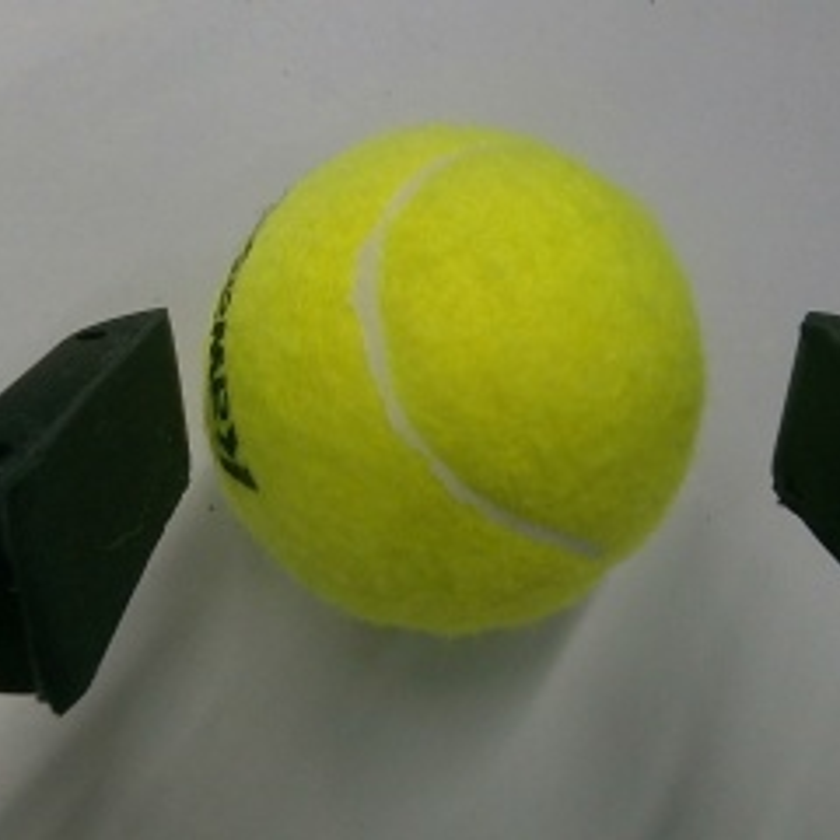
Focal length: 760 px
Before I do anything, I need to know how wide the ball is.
5.8 cm
